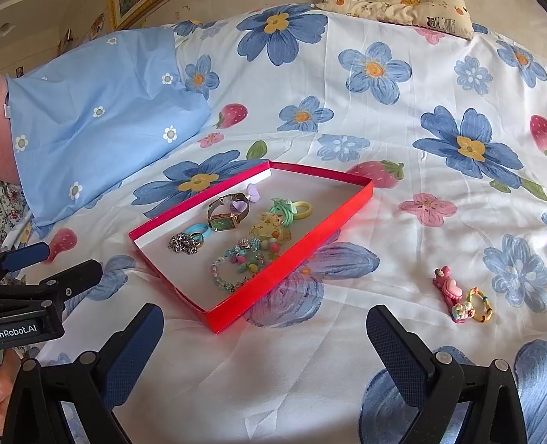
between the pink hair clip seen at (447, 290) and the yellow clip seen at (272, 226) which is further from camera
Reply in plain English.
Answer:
Comparing how far the pink hair clip seen at (447, 290) and the yellow clip seen at (272, 226) are from the camera, the farther is the yellow clip.
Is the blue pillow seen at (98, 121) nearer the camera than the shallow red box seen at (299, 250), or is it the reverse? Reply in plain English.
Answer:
Between the shallow red box seen at (299, 250) and the blue pillow seen at (98, 121), the nearer to the camera turns out to be the shallow red box.
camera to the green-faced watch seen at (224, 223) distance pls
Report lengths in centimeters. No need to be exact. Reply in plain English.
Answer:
The green-faced watch seen at (224, 223) lies at roughly 31 cm from the camera.
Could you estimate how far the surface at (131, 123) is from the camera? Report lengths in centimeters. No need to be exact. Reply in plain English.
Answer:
The surface at (131, 123) lies at roughly 58 cm from the camera.
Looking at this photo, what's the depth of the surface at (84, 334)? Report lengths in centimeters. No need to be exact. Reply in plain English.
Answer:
In camera coordinates, the surface at (84, 334) has a depth of 16 cm.
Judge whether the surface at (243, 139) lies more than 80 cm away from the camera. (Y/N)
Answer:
N
